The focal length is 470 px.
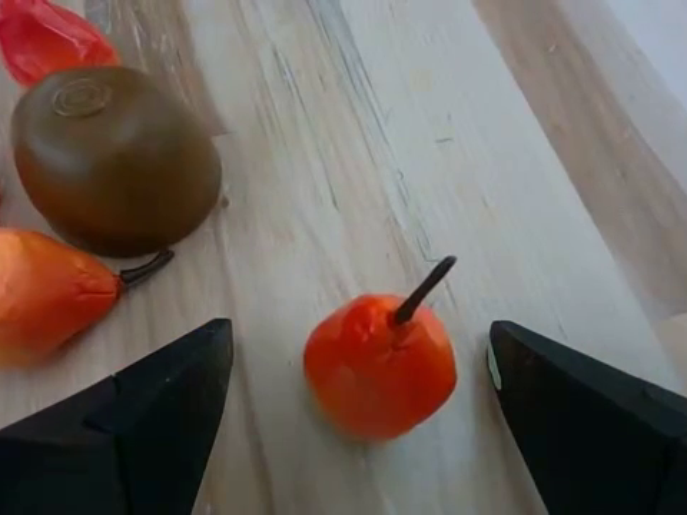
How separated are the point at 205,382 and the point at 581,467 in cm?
6.6

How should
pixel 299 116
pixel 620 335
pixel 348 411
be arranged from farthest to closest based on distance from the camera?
pixel 299 116, pixel 620 335, pixel 348 411

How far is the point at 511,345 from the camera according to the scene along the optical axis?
0.097m

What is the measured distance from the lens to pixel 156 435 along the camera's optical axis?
67mm

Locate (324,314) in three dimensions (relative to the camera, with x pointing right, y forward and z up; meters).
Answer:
(-0.005, 0.117, -0.014)

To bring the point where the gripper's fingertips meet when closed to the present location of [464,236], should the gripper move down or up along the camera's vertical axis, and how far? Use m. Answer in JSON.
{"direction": "up", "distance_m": 0.024}

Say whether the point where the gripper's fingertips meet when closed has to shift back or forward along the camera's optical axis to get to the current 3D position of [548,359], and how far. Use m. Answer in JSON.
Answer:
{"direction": "back", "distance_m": 0.025}

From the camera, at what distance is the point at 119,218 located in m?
0.109

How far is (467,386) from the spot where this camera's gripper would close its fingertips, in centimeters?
2.7

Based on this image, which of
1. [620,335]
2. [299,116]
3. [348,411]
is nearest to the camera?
[348,411]

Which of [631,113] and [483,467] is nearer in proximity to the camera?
[483,467]

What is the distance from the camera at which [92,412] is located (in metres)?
0.060

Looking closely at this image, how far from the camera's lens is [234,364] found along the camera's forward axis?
0.365 feet

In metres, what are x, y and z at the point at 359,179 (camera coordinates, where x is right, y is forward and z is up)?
(0.005, 0.133, 0.022)

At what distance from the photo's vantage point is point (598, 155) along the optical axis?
137 millimetres

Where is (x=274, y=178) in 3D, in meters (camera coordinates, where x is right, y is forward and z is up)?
(-0.020, 0.132, 0.023)

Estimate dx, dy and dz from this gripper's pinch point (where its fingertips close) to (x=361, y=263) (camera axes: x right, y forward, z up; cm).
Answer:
(0.0, 1.3, 1.7)

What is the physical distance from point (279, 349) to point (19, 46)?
0.107 metres

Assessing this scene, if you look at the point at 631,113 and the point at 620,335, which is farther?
the point at 631,113

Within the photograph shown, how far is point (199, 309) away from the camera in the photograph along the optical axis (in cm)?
11.7

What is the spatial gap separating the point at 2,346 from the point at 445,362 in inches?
3.61

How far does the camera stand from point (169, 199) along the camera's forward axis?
4.47 inches

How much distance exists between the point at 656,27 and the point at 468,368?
5.26 inches

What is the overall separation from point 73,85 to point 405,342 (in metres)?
0.097

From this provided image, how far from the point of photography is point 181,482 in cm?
7.7

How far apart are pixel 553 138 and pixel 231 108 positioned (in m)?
0.097
